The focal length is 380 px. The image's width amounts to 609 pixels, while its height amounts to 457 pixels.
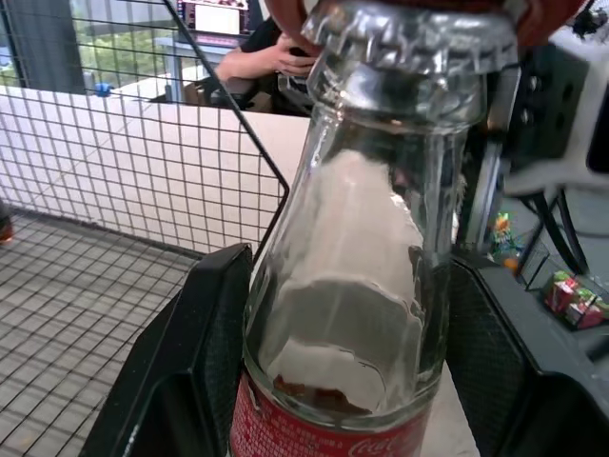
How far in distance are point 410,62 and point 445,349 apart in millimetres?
59

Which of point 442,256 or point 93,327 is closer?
point 442,256

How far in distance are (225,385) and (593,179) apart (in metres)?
0.153

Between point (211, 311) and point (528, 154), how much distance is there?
0.134 m

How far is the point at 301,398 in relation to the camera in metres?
0.074

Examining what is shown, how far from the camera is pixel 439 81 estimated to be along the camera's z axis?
0.066 metres

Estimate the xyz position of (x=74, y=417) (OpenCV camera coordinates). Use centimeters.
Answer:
(-10.4, 8.6, 16.9)

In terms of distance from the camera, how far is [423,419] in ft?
0.265

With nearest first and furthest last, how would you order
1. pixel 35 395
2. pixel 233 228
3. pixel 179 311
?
pixel 179 311 < pixel 35 395 < pixel 233 228

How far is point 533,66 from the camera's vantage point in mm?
128

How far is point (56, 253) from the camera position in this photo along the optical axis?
0.871 ft

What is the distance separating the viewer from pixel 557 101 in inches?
5.24

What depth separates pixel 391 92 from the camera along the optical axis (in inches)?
2.63

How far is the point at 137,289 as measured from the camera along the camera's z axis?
9.60 inches

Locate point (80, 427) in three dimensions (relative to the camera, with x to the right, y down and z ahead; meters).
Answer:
(-0.100, 0.088, 0.165)

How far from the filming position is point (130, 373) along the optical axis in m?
0.060

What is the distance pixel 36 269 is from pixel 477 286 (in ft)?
0.905

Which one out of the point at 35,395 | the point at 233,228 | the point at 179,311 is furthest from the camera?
the point at 233,228

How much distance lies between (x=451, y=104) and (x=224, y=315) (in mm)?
58

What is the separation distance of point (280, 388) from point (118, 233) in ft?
0.846

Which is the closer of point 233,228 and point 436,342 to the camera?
point 436,342

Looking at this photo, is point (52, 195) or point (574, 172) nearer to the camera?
point (574, 172)

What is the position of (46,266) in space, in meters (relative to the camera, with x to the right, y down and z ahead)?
(-0.176, 0.025, 0.254)
